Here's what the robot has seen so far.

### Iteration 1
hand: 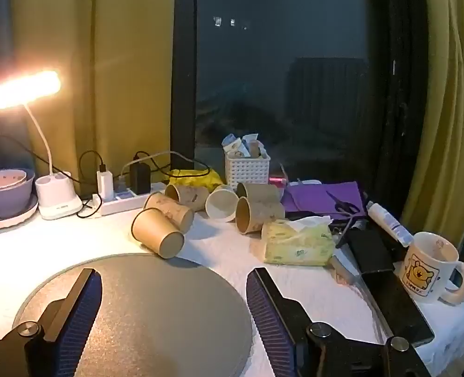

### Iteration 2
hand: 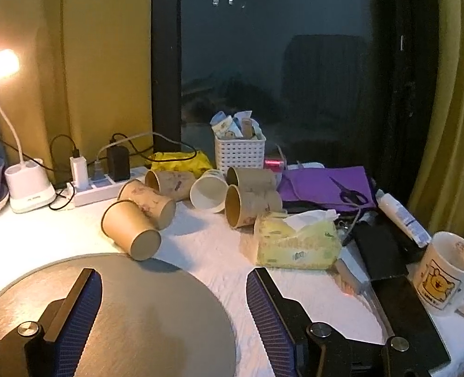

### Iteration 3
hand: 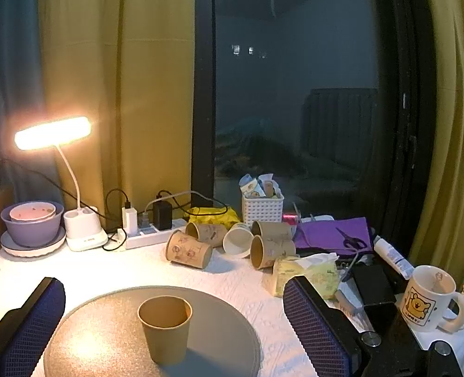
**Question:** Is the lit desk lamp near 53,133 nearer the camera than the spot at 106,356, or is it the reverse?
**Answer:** the spot at 106,356

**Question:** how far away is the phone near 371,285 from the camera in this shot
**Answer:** approximately 0.490m

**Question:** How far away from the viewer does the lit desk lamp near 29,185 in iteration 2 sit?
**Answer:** approximately 0.483m

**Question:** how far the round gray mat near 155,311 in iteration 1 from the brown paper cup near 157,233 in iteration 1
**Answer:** approximately 0.139m

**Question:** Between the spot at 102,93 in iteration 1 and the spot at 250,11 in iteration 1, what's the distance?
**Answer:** approximately 0.483m

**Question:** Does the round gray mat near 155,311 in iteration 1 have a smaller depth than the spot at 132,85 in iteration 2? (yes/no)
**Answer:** yes

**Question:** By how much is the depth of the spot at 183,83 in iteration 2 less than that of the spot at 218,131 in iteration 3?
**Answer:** 0.163m

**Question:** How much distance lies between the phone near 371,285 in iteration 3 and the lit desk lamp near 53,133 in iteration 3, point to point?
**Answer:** approximately 0.679m

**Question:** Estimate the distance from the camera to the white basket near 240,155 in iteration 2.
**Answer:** approximately 0.571m

